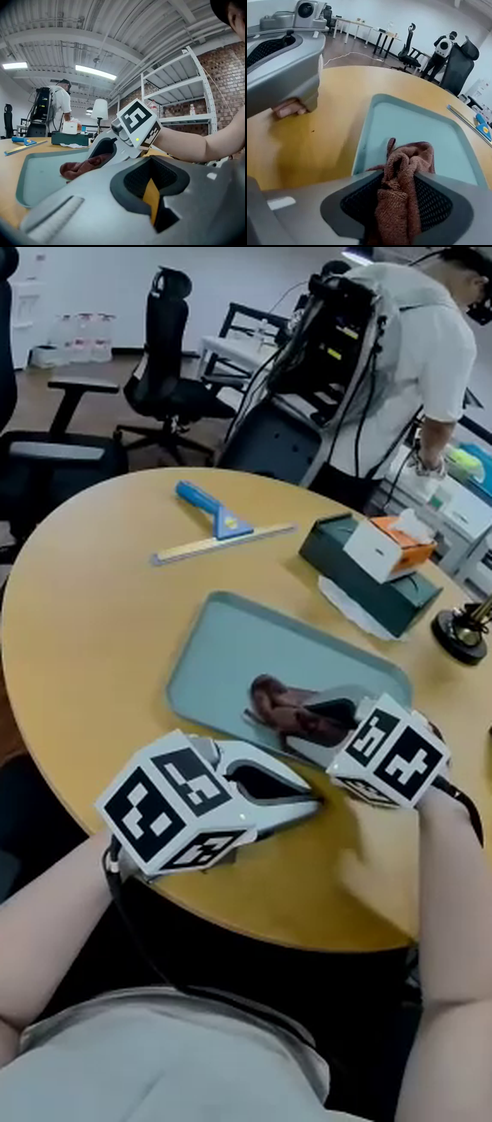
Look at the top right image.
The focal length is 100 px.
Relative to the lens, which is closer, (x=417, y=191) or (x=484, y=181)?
(x=417, y=191)

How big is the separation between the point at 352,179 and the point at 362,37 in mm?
5180

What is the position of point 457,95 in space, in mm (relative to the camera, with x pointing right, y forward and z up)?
(1041, 958, 333)

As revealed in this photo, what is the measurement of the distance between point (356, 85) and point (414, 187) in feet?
0.71

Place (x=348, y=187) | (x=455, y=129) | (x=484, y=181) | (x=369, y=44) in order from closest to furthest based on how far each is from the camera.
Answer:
1. (x=348, y=187)
2. (x=484, y=181)
3. (x=455, y=129)
4. (x=369, y=44)

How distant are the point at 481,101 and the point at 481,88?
1.664ft

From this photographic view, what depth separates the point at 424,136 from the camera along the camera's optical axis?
175 millimetres

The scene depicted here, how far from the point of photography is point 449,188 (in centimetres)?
5.1

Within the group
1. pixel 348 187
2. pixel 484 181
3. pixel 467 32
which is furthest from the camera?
pixel 467 32

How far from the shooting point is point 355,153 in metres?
0.13

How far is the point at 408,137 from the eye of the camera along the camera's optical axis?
16.6cm

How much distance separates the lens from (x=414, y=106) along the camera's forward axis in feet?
0.70

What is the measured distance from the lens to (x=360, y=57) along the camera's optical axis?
8.561 feet

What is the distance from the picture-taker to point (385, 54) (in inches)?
124.53

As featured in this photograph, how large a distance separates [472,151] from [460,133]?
5.9 cm

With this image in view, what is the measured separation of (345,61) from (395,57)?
2.25m

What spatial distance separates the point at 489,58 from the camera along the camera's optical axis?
1603mm

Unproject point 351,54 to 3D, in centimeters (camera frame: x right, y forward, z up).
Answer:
(-57.7, 262.0, 182.7)

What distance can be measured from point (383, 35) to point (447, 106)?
4217mm

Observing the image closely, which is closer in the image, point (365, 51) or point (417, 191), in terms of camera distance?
point (417, 191)

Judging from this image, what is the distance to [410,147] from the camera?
0.430ft

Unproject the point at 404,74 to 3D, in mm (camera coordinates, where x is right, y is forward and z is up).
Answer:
(132, 377, 194)

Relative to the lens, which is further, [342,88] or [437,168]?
[342,88]
